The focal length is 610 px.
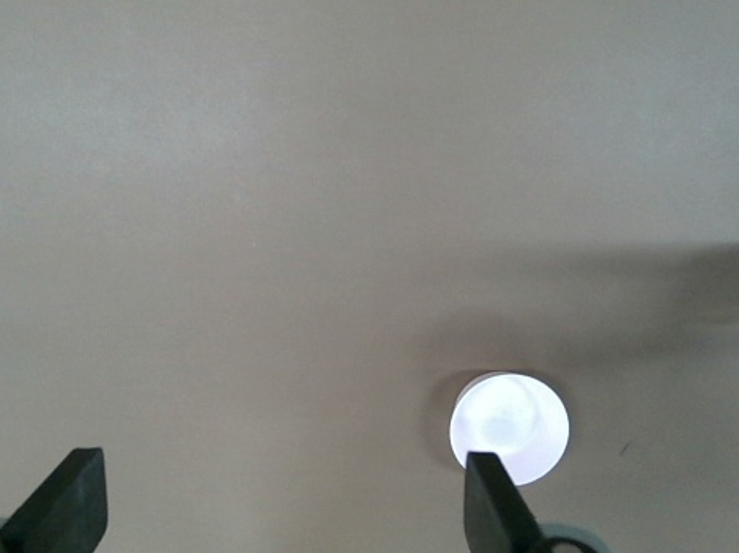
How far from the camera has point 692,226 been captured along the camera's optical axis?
2.108ft

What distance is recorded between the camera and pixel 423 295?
64.8cm

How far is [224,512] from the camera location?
68.3cm

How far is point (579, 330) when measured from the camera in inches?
25.91

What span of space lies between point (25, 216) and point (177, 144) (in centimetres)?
18.3

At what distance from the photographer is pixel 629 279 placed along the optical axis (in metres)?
0.65

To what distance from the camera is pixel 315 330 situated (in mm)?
651

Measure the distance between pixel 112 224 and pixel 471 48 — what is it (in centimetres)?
41.1

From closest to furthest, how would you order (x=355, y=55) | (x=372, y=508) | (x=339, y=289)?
(x=355, y=55) < (x=339, y=289) < (x=372, y=508)

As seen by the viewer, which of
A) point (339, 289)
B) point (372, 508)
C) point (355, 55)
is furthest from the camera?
point (372, 508)

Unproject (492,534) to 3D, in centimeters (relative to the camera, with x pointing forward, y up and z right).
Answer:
(13.2, -5.4, 2.6)

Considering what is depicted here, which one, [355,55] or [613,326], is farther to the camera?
[613,326]

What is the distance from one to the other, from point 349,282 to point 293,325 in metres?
0.07

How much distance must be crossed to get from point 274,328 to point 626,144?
405mm

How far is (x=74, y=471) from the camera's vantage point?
134mm

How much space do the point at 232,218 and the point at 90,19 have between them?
0.25 meters

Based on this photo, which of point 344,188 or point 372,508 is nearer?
point 344,188

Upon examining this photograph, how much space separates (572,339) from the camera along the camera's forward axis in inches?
25.98

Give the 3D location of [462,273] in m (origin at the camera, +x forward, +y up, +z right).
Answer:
(0.645, 0.004, 0.096)

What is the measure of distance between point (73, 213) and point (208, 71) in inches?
8.18

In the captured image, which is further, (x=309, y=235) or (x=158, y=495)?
(x=158, y=495)

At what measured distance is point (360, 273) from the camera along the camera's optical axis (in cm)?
64.2

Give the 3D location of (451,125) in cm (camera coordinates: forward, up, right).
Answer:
(61.9, 15.3, 8.2)
